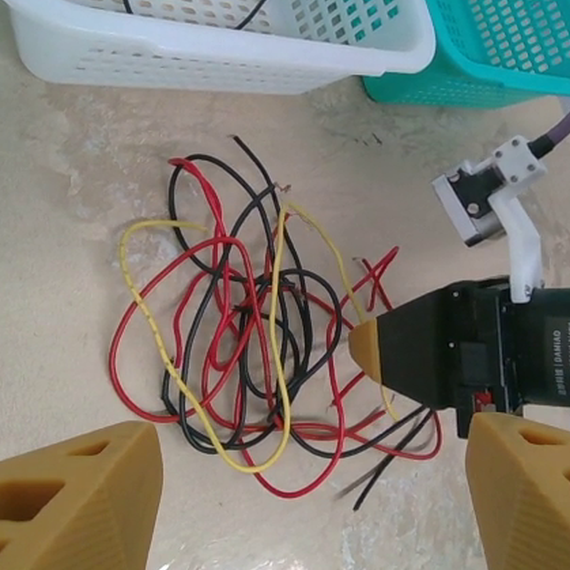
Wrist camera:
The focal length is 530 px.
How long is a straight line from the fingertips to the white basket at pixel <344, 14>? 34.6 cm.
